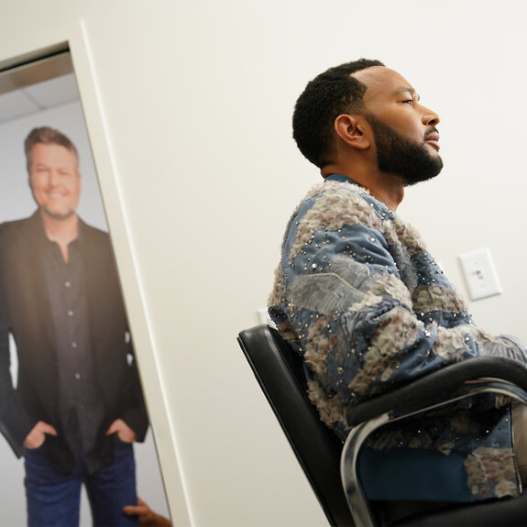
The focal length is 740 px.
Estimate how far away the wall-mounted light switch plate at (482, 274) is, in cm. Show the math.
Endpoints: (472, 251), (486, 298)
Actual span: about 13.5 cm
Span in the image = sqrt((486 - 472)^2 + (298 - 251)^2) = 49 px
Depth = focal length * actual span / span in the image = 740 * 13.5 / 49 = 203.9 cm
